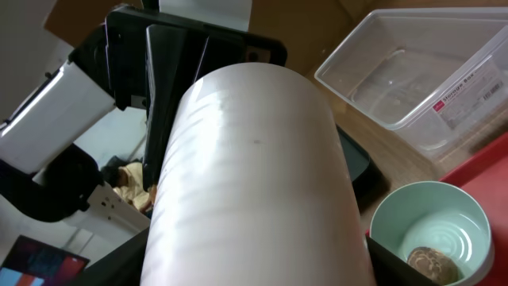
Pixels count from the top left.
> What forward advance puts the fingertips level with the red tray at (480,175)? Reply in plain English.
The axial distance from the jaws to the red tray at (480,175) is 18.9 cm.
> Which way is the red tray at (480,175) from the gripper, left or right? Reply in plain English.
With respect to the fingers, the red tray at (480,175) is located on the right.
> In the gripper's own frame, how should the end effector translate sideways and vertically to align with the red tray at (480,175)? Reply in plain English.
Aligning the claw with the red tray at (480,175) in gripper coordinates takes 27.1 cm to the right and 9.1 cm down.
